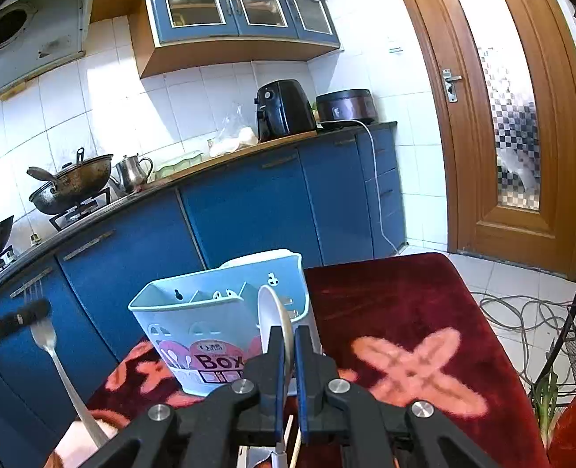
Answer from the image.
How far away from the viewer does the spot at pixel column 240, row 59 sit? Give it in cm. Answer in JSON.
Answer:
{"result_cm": 124.8}
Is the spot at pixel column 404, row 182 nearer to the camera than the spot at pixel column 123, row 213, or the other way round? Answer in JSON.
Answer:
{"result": "spot at pixel column 123, row 213"}
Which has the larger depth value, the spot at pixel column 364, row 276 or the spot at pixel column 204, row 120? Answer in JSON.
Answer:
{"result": "spot at pixel column 204, row 120"}
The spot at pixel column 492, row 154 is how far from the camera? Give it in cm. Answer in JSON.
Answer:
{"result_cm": 102.9}
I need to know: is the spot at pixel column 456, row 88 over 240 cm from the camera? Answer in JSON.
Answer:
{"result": false}
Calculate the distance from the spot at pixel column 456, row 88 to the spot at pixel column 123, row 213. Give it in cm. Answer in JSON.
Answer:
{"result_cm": 149.1}
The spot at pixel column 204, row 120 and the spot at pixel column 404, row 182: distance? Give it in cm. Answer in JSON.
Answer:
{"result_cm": 115.7}
